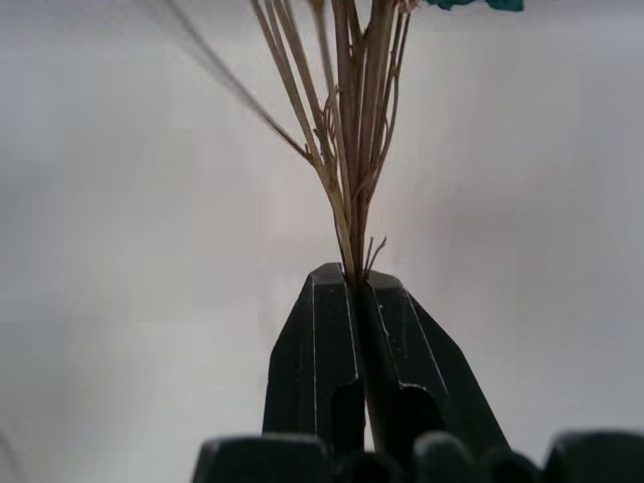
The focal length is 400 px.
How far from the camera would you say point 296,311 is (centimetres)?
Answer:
Roughly 7.5 cm.
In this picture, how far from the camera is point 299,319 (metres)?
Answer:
Depth: 0.072 m.
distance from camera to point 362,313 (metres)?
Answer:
The camera is 0.078 m from point 362,313.
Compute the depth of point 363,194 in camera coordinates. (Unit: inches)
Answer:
The camera is 3.6 in from point 363,194.
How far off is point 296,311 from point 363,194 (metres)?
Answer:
roughly 0.033 m
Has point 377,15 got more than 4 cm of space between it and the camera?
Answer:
Yes
